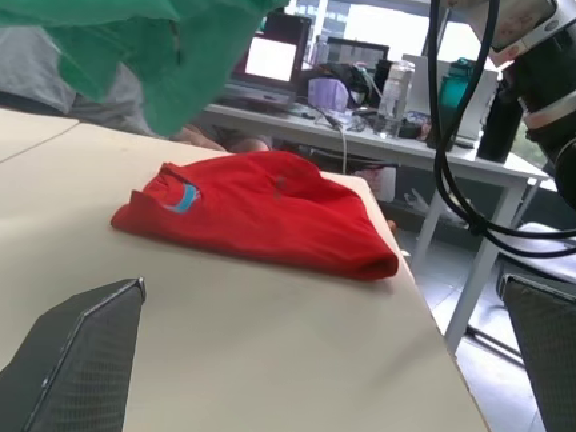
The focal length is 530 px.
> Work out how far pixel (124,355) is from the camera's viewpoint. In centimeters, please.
8.7 cm
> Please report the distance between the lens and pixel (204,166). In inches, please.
19.9 in
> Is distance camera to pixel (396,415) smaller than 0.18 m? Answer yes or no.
No
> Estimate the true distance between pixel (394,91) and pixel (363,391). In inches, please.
43.0 in
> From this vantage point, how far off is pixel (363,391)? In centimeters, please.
28.1 cm
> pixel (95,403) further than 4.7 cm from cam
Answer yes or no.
Yes
